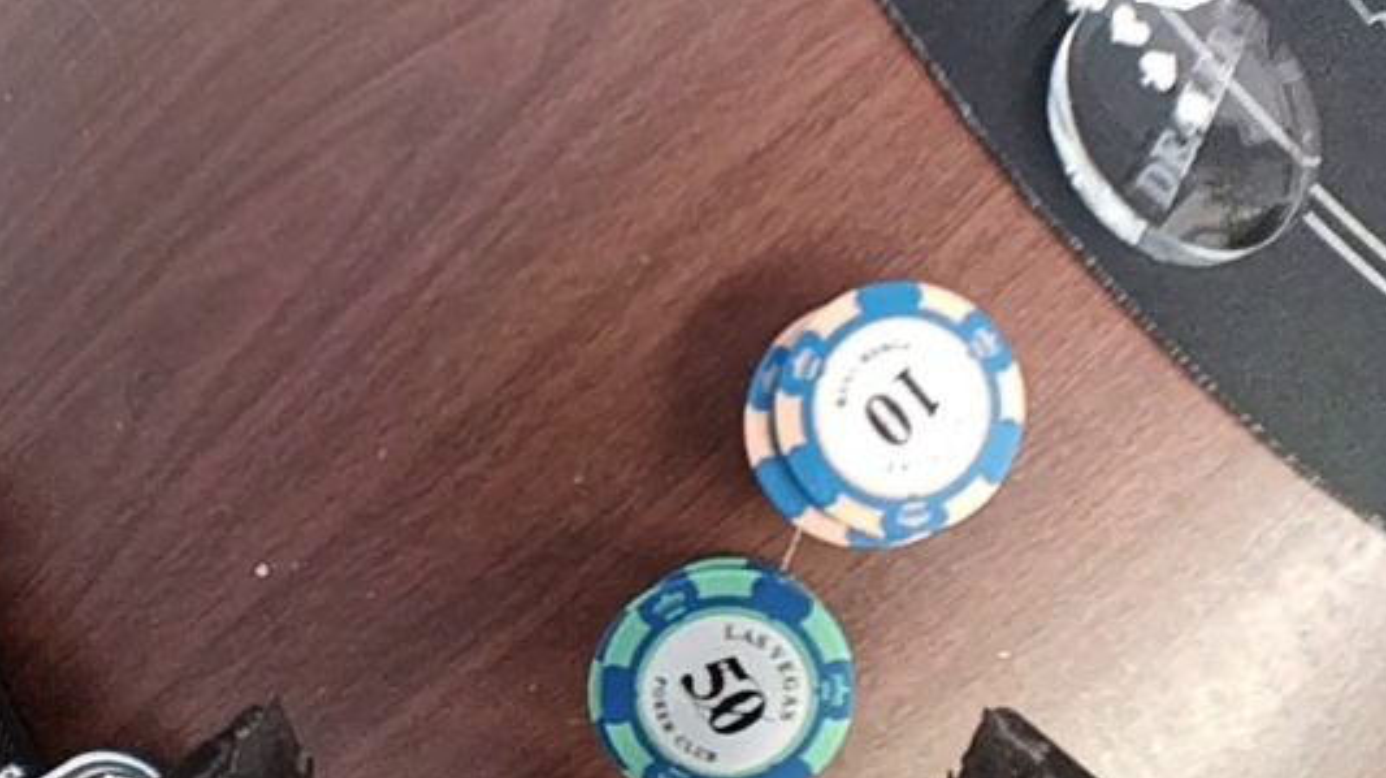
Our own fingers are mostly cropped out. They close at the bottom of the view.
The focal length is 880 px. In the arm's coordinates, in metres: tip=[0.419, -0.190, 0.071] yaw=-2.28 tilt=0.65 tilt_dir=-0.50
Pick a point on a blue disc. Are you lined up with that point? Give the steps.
Blue disc: pixel (726, 672)
Where the gripper would land if lowered vertically: (665, 701)
Offset right in the picture ≈ 0.010 m
Offset up in the picture ≈ 0.004 m
Picture right, in the arm's axes = (cos(yaw), sin(yaw)) = (cos(-2.28), sin(-2.28)) = (-0.651, -0.759)
Picture up, in the arm's axes = (-sin(yaw), cos(yaw)) = (0.759, -0.651)
Move = offset right × picture right + offset up × picture up = 0.010 × (-0.651, -0.759) + 0.004 × (0.759, -0.651) = (-0.003, -0.010) m
Goal = tip + move = (0.419, -0.190) + (-0.003, -0.010) = (0.416, -0.200) m
Distance to move = √((-0.003)² + (-0.010)²) = 0.010 m
Lined up (within 0.02 m)? 0.010 < 0.02, so yes
